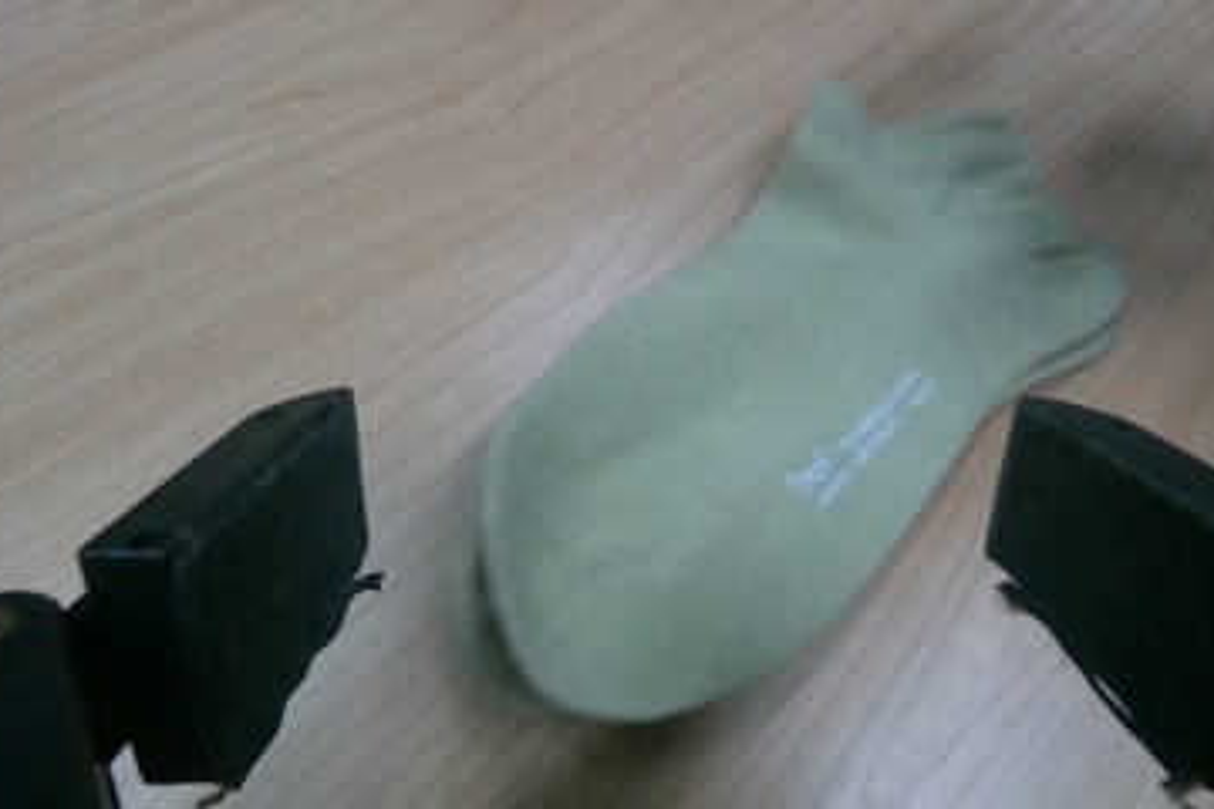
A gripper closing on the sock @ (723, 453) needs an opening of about 7.7 cm.
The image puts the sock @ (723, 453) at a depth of 16.4 cm.
